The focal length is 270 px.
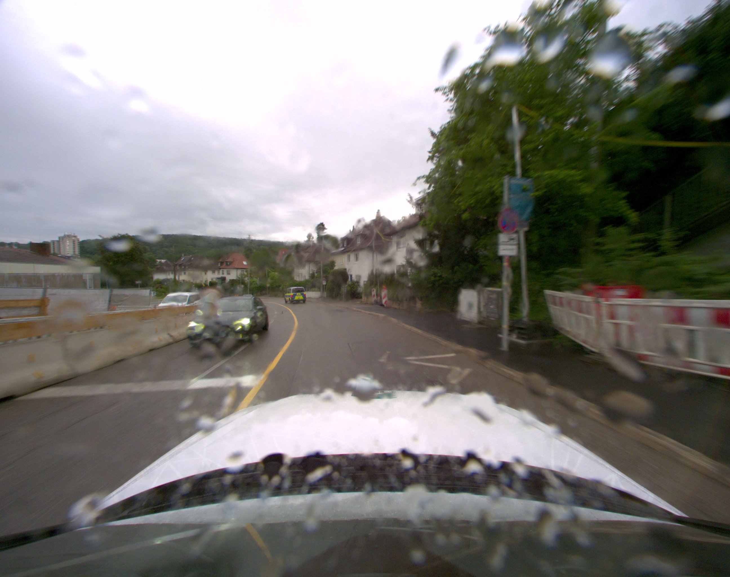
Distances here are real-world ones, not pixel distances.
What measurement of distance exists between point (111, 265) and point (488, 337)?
255 feet

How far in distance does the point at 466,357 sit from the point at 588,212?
5.13 metres

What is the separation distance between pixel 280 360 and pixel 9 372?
13.9 ft

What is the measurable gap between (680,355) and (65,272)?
44.2 metres

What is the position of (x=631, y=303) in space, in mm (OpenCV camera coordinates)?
(4323, 274, 4519)

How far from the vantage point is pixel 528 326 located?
6638mm

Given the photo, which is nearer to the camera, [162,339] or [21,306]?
[162,339]

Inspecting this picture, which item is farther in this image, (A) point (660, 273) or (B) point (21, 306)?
(B) point (21, 306)

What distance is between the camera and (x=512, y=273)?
28.7 ft

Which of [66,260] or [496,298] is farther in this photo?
[66,260]

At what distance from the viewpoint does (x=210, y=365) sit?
6.45m

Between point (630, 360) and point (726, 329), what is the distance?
114 cm

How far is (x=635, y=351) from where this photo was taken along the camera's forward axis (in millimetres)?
4924

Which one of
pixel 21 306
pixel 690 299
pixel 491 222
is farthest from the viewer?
pixel 21 306

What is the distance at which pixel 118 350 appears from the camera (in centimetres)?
657

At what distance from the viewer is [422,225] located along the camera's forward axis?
10.6 m

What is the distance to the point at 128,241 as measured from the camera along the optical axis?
59389 mm

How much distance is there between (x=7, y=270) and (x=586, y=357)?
34705mm

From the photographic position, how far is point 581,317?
5197 mm

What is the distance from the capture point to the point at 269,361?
6.62 metres

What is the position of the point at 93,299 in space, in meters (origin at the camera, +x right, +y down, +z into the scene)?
(-14.00, 0.61, 13.84)

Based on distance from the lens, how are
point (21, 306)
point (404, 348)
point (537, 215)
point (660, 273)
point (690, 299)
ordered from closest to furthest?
point (690, 299), point (660, 273), point (404, 348), point (537, 215), point (21, 306)

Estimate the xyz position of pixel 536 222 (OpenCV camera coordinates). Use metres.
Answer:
(4.69, -1.78, 7.70)
